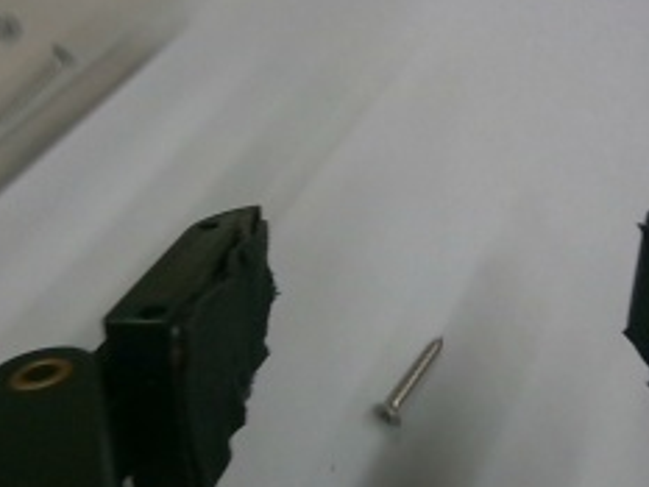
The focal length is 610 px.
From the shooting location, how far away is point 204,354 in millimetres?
76

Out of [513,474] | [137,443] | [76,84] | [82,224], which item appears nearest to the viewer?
[137,443]

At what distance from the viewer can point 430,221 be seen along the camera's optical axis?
0.164 metres

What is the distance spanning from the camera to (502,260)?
15.9cm

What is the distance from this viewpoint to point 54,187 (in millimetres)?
168

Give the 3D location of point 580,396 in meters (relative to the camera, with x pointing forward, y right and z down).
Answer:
(0.141, 0.062, 0.037)

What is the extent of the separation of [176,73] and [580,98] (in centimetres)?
12.7

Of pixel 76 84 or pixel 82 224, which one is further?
pixel 76 84

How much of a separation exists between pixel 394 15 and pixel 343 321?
0.112 metres

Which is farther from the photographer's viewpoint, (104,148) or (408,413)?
(104,148)

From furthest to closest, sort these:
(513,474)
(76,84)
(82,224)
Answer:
(76,84), (82,224), (513,474)

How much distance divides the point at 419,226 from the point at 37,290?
0.096m

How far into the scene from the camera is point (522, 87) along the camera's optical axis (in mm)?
189

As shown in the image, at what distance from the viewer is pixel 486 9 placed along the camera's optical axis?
8.09 inches

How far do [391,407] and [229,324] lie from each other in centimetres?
6.7

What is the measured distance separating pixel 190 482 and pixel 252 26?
158mm

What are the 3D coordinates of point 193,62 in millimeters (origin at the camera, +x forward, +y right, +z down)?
(190, -39, -56)

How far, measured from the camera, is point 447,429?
0.138 meters

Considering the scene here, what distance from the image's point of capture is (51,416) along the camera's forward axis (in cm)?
6.5

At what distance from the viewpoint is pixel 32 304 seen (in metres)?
0.152

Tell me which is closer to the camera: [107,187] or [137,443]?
[137,443]

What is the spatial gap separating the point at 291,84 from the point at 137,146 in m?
0.048

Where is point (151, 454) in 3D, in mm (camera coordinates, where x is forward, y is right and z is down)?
(76, -20, 25)
